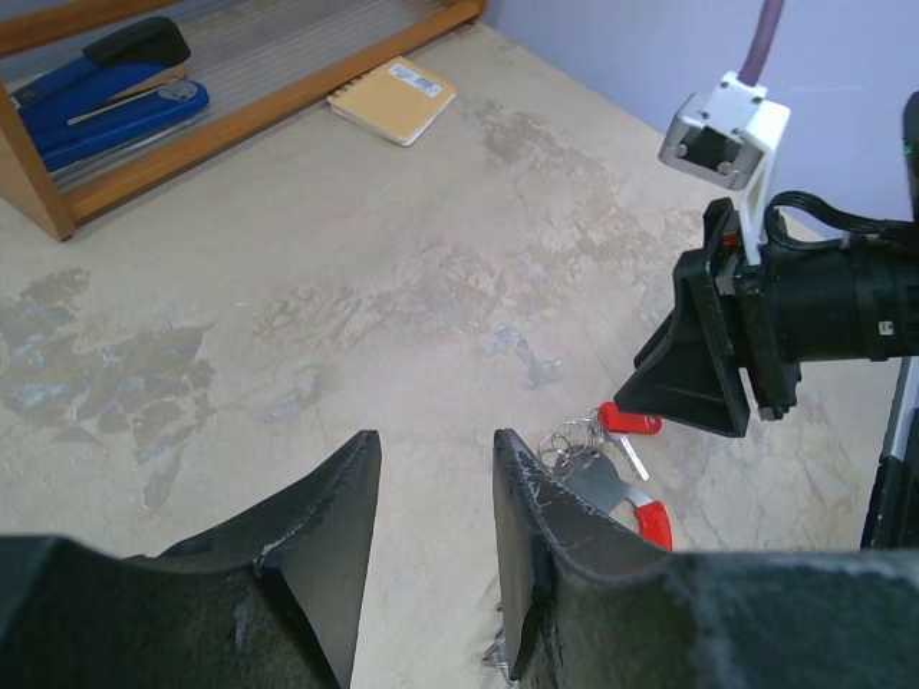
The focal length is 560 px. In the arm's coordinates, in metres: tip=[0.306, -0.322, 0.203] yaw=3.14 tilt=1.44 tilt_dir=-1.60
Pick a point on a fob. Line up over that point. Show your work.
Fob: at (603, 490)
Going straight down, the gripper lands at: (377, 589)
Gap right in the picture ≈ 0.139 m
Gap up in the picture ≈ 0.066 m
Picture right, in the arm's axes = (cos(yaw), sin(yaw)) = (cos(3.14), sin(3.14)) = (-1.000, 0.002)
Picture up, in the arm's axes = (-sin(yaw), cos(yaw)) = (-0.002, -1.000)
Move = gap right × picture right + gap up × picture up = 0.139 × (-1.000, 0.002) + 0.066 × (-0.002, -1.000) = (-0.139, -0.066) m
New position = tip + move = (0.306, -0.322) + (-0.139, -0.066) = (0.167, -0.388) m
Length of the move = √((-0.139)² + (-0.066)²) = 0.154 m
Lined up to begin with (within 0.02 m)? 0.154 ≥ 0.02, so no
